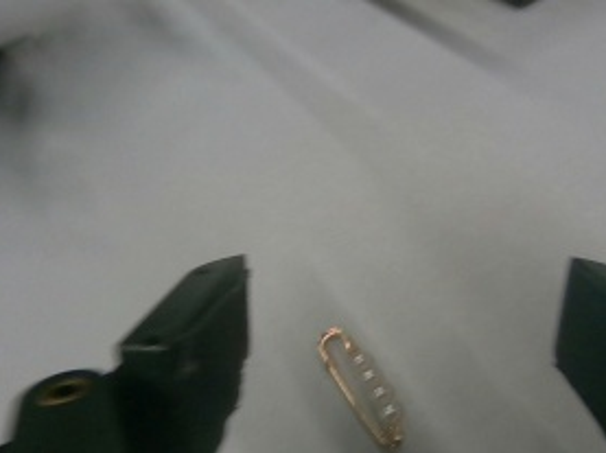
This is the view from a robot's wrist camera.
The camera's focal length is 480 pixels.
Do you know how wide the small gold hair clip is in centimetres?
1.2 centimetres
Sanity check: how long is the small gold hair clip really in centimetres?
3.9 centimetres
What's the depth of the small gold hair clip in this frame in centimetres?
13.3 centimetres
